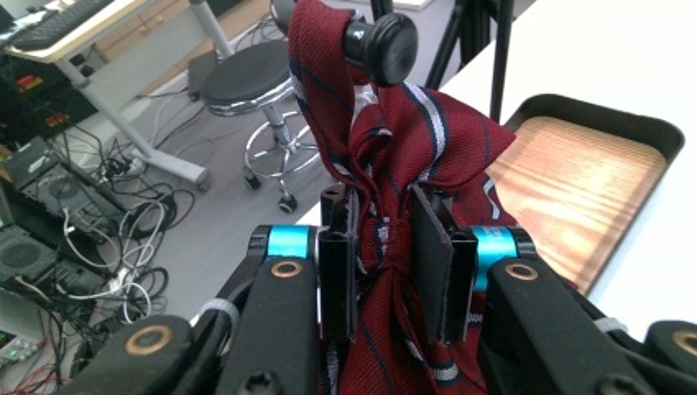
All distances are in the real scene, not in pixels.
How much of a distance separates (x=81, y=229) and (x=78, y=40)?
675 mm

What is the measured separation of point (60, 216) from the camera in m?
1.222

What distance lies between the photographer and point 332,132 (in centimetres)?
9.5

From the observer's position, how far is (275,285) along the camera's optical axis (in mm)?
63

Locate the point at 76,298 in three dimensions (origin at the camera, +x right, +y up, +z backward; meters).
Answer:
(-0.871, -0.323, -1.131)

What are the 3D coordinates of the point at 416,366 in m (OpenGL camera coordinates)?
(0.017, -0.043, -0.090)

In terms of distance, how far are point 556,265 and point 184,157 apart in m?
1.646

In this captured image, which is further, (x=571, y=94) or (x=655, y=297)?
(x=571, y=94)

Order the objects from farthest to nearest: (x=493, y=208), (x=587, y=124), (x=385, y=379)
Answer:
(x=587, y=124), (x=493, y=208), (x=385, y=379)

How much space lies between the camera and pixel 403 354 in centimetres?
9.0

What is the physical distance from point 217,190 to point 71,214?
490 millimetres

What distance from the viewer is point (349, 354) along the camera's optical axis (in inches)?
3.39

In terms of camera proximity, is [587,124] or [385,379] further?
[587,124]

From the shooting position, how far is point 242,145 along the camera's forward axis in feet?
5.015

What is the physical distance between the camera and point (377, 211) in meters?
0.099

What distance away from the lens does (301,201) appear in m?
1.221

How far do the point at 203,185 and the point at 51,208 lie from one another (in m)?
0.485
